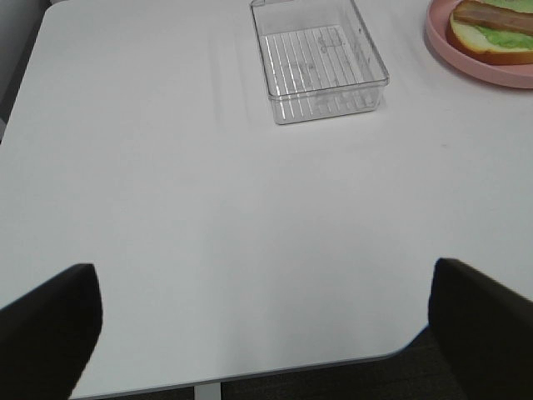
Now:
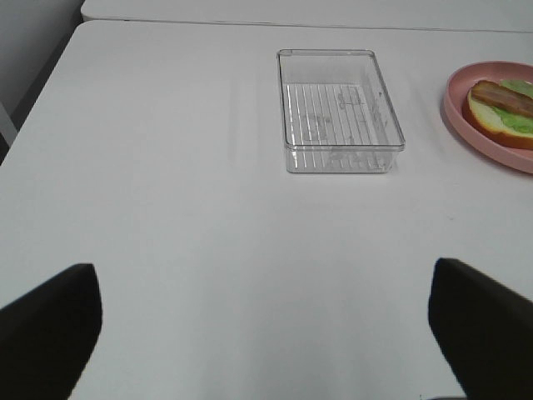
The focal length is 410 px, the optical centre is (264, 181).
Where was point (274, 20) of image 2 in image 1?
out of view
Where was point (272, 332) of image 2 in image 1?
[280, 278]
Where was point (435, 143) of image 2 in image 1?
[421, 73]
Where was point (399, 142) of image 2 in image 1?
[383, 76]
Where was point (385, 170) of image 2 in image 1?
[373, 107]
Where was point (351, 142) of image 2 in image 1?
[337, 84]
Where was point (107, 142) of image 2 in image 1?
[94, 122]
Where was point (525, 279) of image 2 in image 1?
[522, 192]
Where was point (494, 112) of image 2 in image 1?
[478, 31]
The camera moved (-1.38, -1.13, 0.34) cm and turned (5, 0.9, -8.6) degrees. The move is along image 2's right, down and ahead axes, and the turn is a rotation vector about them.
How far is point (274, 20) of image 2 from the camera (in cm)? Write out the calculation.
Same point in image 1: out of view, so can't triangulate
Depth by eye ≈ 71.2 cm
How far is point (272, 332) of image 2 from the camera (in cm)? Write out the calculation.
Same point in image 1: (280, 278)
Lens distortion: small
Without the rotation = (280, 278) rotated by (-5, -0.9, 8.6) degrees = (256, 317)
Parallax in x = 256 - 272 = -16 px
Pixels from centre = 256 - 264 = -8 px
Depth = (focal length · move right - pixels from centre · move ahead) / parallax = (410 · (-1.38) - (-8) · 0.34) / (-16) = (-565.8 - (-2.72)) / (-16) = -563.08 / (-16) = 35.2 cm
